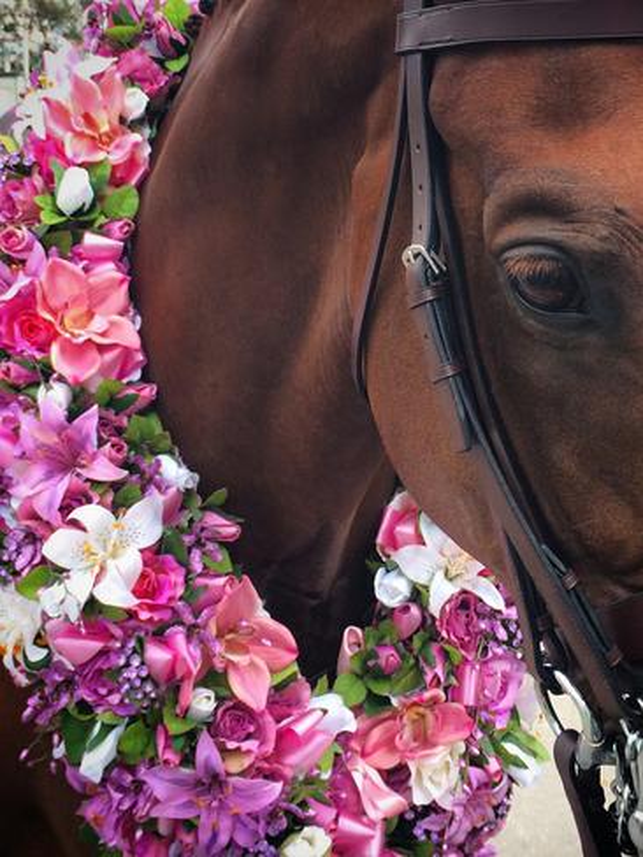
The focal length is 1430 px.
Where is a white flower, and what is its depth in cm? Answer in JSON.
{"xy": [106, 550], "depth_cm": 86.3}
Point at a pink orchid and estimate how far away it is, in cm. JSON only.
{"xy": [250, 645], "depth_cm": 88.4}
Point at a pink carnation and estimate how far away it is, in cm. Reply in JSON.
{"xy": [158, 587], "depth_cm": 86.6}
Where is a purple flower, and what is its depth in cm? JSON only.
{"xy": [213, 799], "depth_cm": 84.9}
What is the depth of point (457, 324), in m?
0.70
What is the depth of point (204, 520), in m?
0.90
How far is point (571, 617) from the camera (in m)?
0.67
